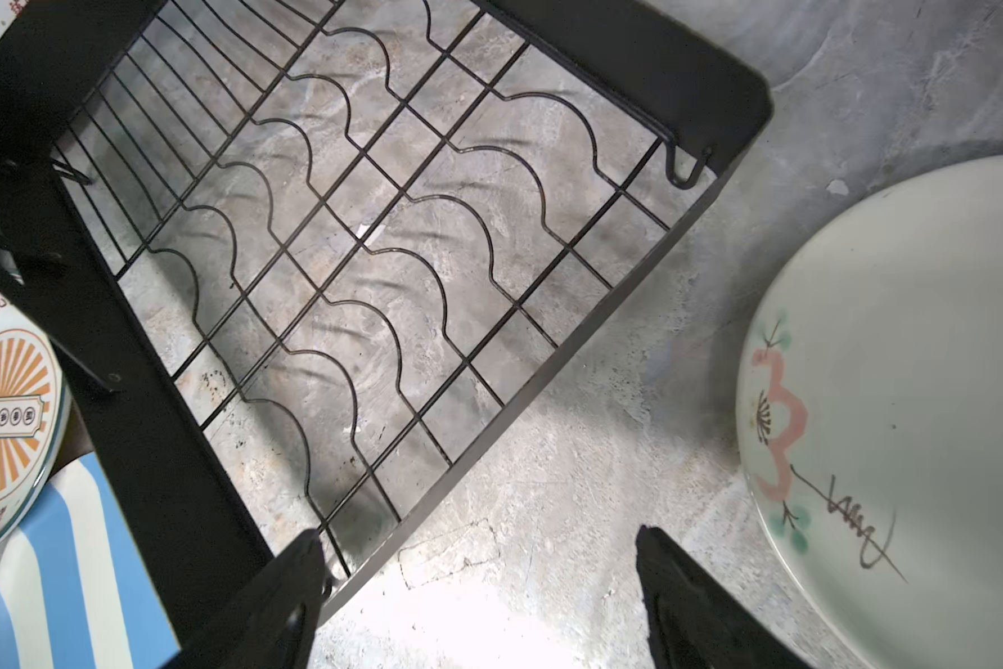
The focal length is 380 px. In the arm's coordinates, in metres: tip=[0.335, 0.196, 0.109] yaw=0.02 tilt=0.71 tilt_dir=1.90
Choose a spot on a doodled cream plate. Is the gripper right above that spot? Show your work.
Doodled cream plate: at (869, 385)
Where the gripper would land: (525, 481)
Gap right in the image ≈ 0.146 m
Gap up in the image ≈ 0.041 m
Image right, in the arm's axes = (cos(yaw), sin(yaw)) = (cos(0.02), sin(0.02)) = (1.000, 0.020)
Image up, in the arm's axes = (-sin(yaw), cos(yaw)) = (-0.020, 1.000)
Move = gap right × image right + gap up × image up = 0.146 × (1.000, 0.020) + 0.041 × (-0.020, 1.000) = (0.145, 0.044) m
New position = tip + move = (0.335, 0.196) + (0.145, 0.044) = (0.480, 0.240) m
Distance to move = √(0.145² + 0.044²) = 0.152 m
Lined up (within 0.02 m)? 0.152 ≥ 0.02, so no
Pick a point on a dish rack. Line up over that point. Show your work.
Dish rack: at (333, 212)
Where the gripper would land: (525, 481)
Gap right in the image ≈ -0.111 m
Gap up in the image ≈ 0.145 m
Image right, in the arm's axes = (cos(yaw), sin(yaw)) = (cos(0.02), sin(0.02)) = (1.000, 0.020)
Image up, in the arm's axes = (-sin(yaw), cos(yaw)) = (-0.020, 1.000)
Move = gap right × image right + gap up × image up = -0.111 × (1.000, 0.020) + 0.145 × (-0.020, 1.000) = (-0.114, 0.143) m
New position = tip + move = (0.335, 0.196) + (-0.114, 0.143) = (0.221, 0.339) m
Distance to move = √((-0.114)² + 0.143²) = 0.183 m
Lined up already (within 0.02 m)? 0.183 ≥ 0.02, so no
